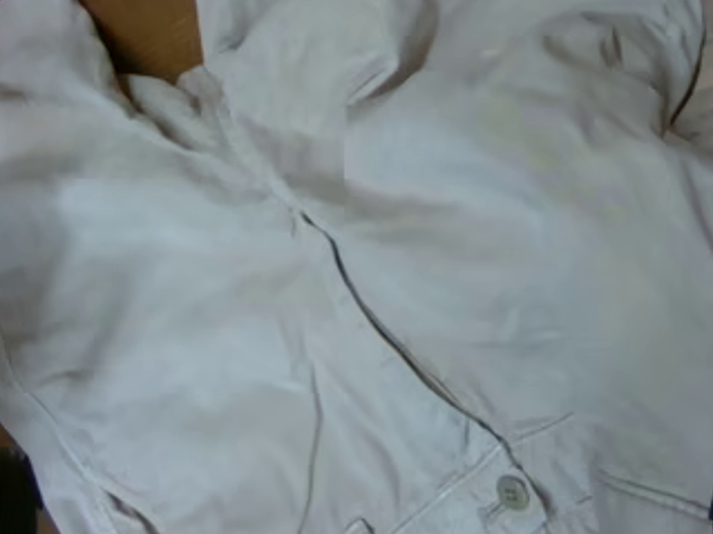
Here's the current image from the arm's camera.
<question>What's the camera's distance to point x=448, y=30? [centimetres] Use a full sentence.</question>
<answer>Seen from the camera, point x=448, y=30 lies at a depth of 35.8 cm.</answer>
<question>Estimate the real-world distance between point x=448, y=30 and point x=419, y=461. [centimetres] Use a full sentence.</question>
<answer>The segment joining point x=448, y=30 and point x=419, y=461 has a length of 22.1 cm.</answer>
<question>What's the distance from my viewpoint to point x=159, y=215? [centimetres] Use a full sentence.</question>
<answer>Point x=159, y=215 sits 44.4 cm from the camera.</answer>
